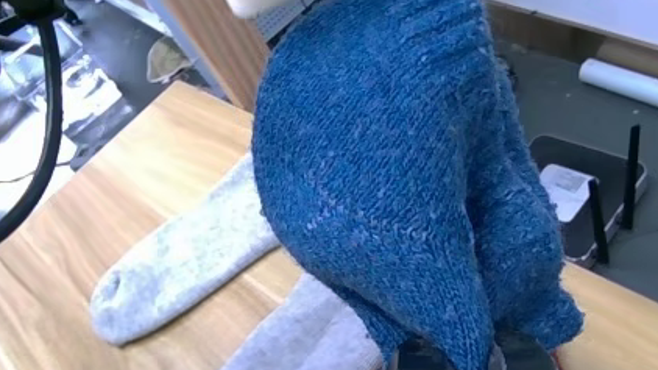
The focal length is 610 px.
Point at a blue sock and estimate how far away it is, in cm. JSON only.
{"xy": [401, 191], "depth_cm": 9.8}
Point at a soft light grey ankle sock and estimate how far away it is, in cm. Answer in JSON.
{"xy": [301, 367], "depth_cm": 31.2}
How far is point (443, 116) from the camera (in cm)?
10.1
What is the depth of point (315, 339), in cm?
31.8
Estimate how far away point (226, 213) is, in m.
0.405
